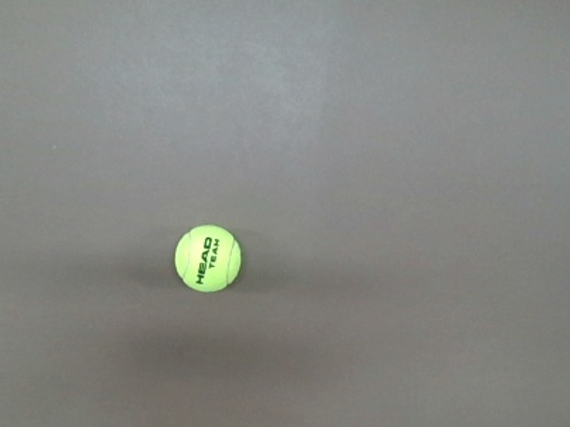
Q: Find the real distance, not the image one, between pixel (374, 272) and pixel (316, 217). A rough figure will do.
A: 3 in.
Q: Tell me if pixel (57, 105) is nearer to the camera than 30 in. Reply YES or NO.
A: YES.
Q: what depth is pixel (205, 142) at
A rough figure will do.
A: 22 in.
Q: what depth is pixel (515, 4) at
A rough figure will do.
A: 23 in.
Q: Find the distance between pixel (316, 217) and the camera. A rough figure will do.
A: 23 in.
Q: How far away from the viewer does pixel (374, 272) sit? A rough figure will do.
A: 23 in.
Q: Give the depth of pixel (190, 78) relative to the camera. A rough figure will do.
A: 22 in.
